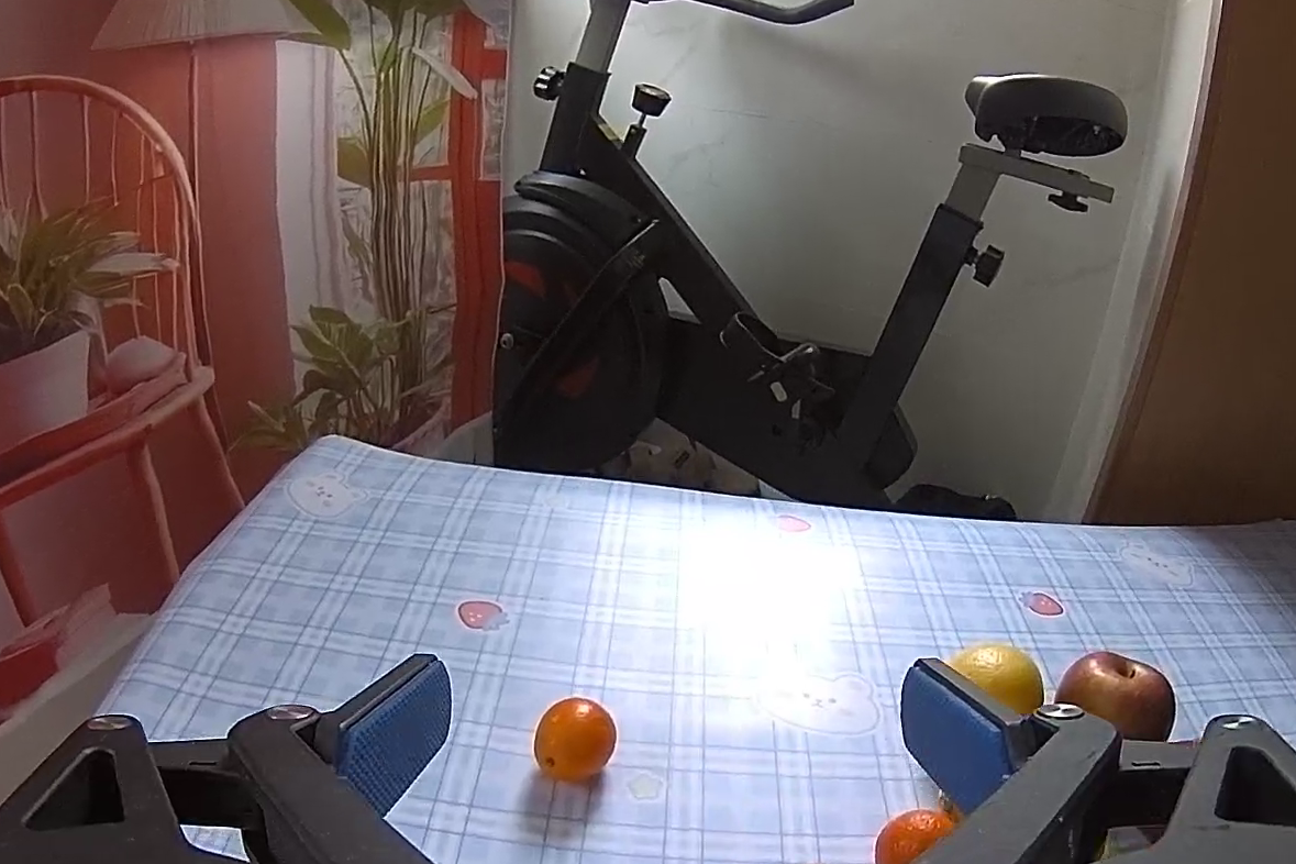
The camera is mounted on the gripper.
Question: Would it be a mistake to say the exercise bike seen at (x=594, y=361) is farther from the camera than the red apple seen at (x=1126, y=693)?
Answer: no

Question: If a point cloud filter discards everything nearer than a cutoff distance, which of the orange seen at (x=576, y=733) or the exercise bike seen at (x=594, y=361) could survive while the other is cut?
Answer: the exercise bike

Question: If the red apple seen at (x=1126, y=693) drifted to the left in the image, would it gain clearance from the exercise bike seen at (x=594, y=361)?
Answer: no

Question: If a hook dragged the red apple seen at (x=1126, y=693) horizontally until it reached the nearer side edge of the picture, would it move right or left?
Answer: right

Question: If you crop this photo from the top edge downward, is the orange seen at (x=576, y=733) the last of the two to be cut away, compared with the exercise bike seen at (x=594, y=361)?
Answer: yes

